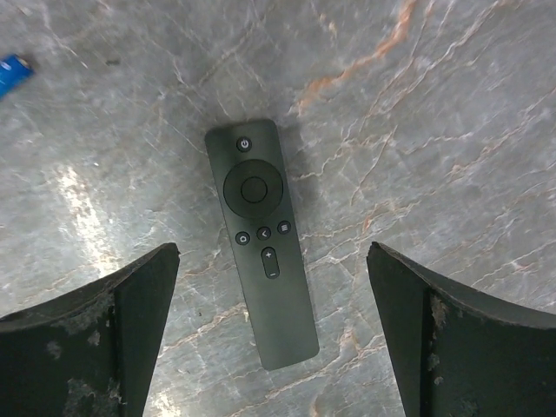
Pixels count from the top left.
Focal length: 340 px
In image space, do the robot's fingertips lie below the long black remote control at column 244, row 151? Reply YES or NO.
YES

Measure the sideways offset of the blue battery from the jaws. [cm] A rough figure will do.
left by 11

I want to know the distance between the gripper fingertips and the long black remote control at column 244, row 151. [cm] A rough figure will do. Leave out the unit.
6

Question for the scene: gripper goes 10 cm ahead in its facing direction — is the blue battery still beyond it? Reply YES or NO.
NO

